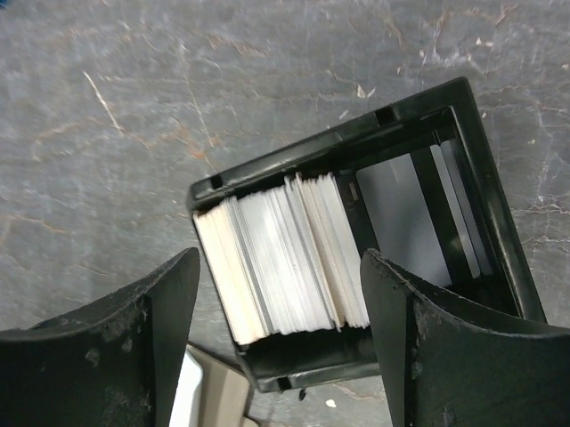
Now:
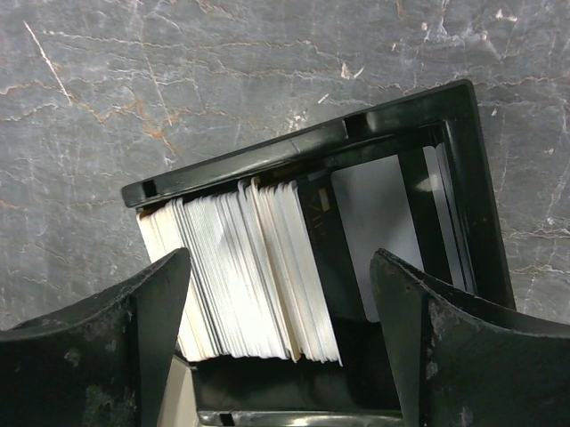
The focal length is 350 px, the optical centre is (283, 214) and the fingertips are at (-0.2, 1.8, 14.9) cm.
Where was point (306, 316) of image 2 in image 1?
[348, 286]
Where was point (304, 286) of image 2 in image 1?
[344, 260]
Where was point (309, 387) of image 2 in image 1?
[353, 353]
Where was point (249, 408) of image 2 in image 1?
[304, 370]
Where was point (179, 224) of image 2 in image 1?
[233, 218]
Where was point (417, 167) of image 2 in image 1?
[426, 163]
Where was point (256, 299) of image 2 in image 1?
[302, 278]
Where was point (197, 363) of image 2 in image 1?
[248, 345]
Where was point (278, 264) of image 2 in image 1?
[322, 243]
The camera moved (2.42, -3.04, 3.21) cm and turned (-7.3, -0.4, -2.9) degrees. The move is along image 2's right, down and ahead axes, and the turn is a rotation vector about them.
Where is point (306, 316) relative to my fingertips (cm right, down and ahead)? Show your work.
Same point in image 1: (348, 286)
Lens distortion: small
Corrected for the turn = (348, 286) rotated by (7.3, 0.4, 2.9) degrees = (347, 244)
Disparity in y = 244 - 316 = -72 px
Pixels from centre = 244 - 214 = 30 px
Depth = (focal length * move down - pixels from centre * move ahead) / disparity = (350 * (-3.04) - 30 * 3.21) / (-72) = (-1064 - 96.3) / (-72) = -1160.3 / (-72) = 16.1 cm
Right of the camera = (x - centre x) * depth / focal length = (306 - 283) * 16.1 / 350 = 1.1 cm
Down from the camera = (y - centre y) * depth / focal length = (316 - 214) * 16.1 / 350 = 4.7 cm
From the fingertips = (right, down, depth) - fingertips = (1.1, 4.7, 16.1) - (-0.2, 1.8, 14.9) = (1.3, 2.9, 1.2) cm
Is that point where the fingertips would close? no
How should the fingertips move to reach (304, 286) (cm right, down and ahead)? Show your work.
Same point in image 1: (344, 260)
Lens distortion: small
Corrected for the turn = (344, 260) rotated by (7.3, 0.4, 2.9) degrees = (345, 218)
Disparity in y = 218 - 286 = -68 px
Pixels from centre = 218 - 214 = 4 px
Depth = (focal length * move down - pixels from centre * move ahead) / disparity = (350 * (-3.04) - 4 * 3.21) / (-68) = (-1064 - 12.84) / (-68) = -1076.84 / (-68) = 15.8 cm
Right of the camera = (x - centre x) * depth / focal length = (304 - 283) * 15.8 / 350 = 0.9 cm
Down from the camera = (y - centre y) * depth / focal length = (286 - 214) * 15.8 / 350 = 3.3 cm
From the fingertips = (right, down, depth) - fingertips = (0.9, 3.3, 15.8) - (-0.2, 1.8, 14.9) = (1.1, 1.5, 0.9) cm
Is that point where the fingertips would close? maybe
